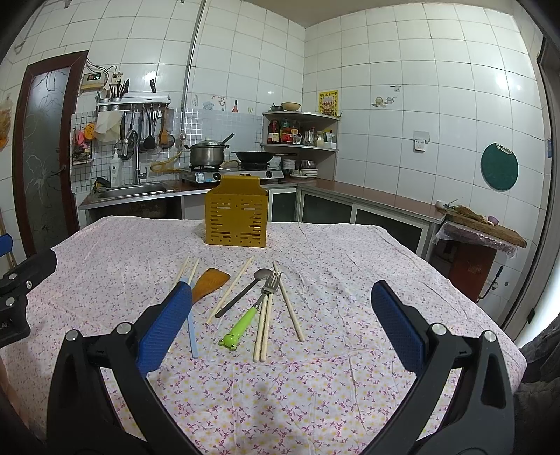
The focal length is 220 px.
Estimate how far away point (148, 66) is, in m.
1.10
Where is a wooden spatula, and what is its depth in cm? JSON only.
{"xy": [212, 278], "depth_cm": 36.8}
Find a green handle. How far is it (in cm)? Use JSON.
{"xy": [230, 340], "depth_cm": 23.2}
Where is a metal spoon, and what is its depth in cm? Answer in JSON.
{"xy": [261, 274], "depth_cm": 40.4}
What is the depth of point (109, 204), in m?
0.84
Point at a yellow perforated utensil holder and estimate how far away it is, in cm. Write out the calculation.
Location: (238, 204)
Edge pixels: (205, 209), (267, 212)
Size in the image = √((267 - 205)² + (212 - 209)²) = 62 px
Real size ≈ 14.8 cm
Depth = focal length × real size / size in the image = 220 × 14.8 / 62 = 52.5 cm
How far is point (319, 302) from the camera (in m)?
0.34
